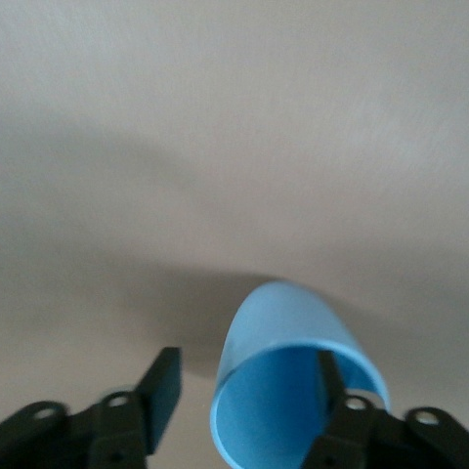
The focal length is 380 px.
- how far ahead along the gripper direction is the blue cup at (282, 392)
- 6.7 cm
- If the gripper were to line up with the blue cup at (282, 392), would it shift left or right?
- right
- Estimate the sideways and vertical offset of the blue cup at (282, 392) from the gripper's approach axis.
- right by 1.8 cm and down by 3.9 cm
